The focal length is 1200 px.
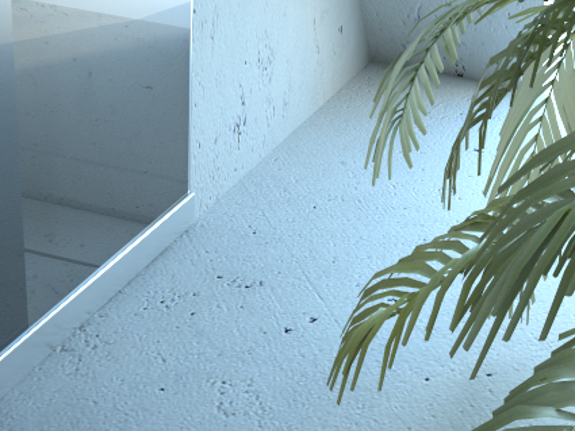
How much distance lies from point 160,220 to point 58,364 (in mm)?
353

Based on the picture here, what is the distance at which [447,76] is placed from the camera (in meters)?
2.82

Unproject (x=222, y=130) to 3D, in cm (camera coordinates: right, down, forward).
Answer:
(-11, -15, 209)

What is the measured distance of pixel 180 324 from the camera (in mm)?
1740

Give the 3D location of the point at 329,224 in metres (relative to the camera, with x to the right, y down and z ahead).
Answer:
(0.07, 0.02, 2.06)

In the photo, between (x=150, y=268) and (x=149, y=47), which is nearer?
(x=149, y=47)

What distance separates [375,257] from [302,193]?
0.87 ft

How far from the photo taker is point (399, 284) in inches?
44.6

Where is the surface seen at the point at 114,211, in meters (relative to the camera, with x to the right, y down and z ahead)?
(-0.25, -0.01, 1.76)

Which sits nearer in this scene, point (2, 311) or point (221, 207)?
point (2, 311)

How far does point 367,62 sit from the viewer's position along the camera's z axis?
9.42 feet

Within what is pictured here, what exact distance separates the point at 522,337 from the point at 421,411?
10.4 inches

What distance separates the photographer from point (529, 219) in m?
1.00

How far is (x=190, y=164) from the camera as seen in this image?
1.99 metres

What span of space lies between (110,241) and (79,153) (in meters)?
0.19

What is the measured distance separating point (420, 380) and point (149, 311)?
415mm

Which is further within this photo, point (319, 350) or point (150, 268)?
point (150, 268)

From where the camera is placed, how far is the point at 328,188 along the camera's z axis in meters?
2.20

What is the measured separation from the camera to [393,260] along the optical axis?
1.96 metres

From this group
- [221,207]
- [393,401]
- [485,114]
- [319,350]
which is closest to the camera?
[485,114]

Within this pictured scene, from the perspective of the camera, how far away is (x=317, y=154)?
235cm

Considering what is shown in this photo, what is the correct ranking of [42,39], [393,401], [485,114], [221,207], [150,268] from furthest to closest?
[221,207]
[150,268]
[393,401]
[42,39]
[485,114]

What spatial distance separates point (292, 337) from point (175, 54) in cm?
47
